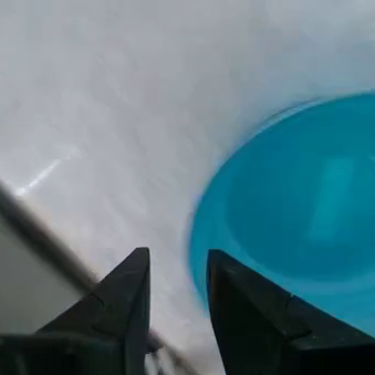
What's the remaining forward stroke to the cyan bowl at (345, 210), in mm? 58 mm
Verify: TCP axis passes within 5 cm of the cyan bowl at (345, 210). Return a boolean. false
